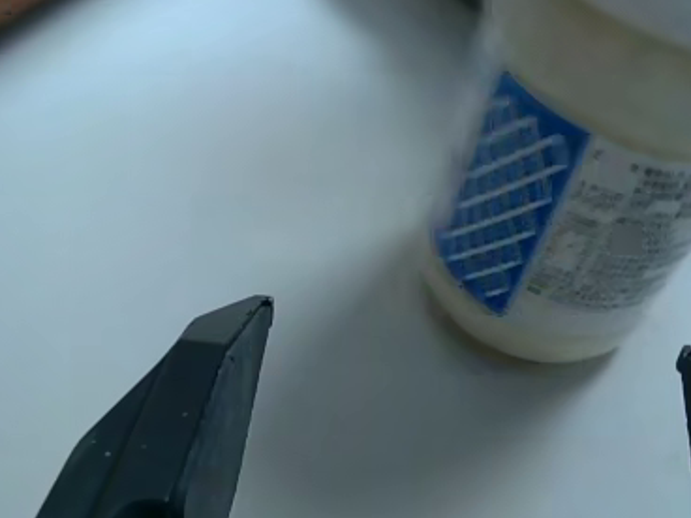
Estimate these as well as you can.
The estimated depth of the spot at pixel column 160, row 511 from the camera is 69mm.
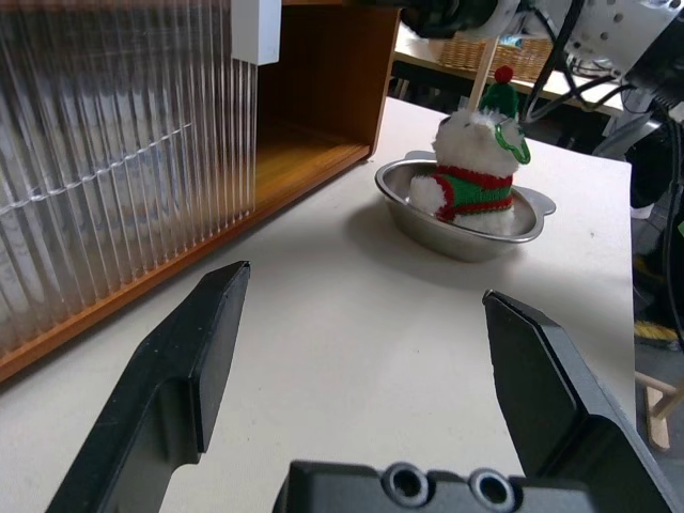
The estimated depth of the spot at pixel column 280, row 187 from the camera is 368mm.
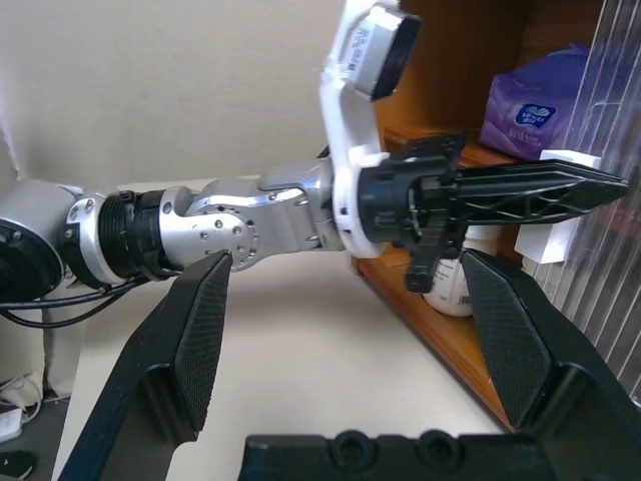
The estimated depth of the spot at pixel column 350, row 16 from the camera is 174mm.
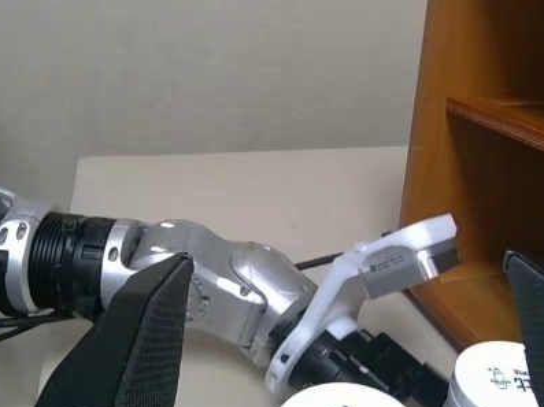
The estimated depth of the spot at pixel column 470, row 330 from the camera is 352mm.
